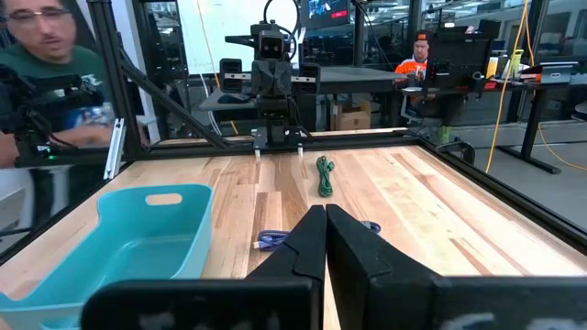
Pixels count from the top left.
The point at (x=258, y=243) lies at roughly 38.8 cm from the camera.
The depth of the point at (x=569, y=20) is 370.4 cm.
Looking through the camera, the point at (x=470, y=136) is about 338.2 cm away.
